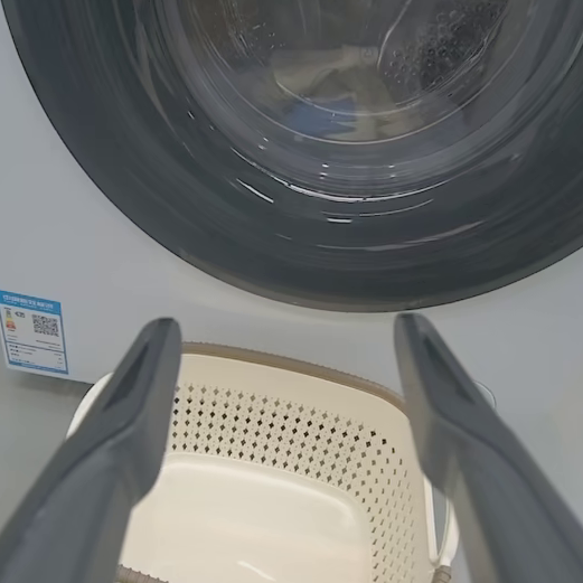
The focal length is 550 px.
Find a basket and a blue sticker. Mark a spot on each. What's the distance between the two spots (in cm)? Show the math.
Basket: pixel (283, 555), depth ≈ 49.5 cm
Blue sticker: pixel (30, 317), depth ≈ 50.2 cm
Gap in the image plane ≈ 32.0 cm
Depth gap = 50.2 − 49.5 = 0.7 cm
Straight-line distance = √(gap in the image plane² + depth gap²) = √(32.0² + 0.7²) = 32.0 cm
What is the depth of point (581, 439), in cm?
73.8
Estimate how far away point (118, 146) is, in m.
0.370
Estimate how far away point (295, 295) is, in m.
0.438
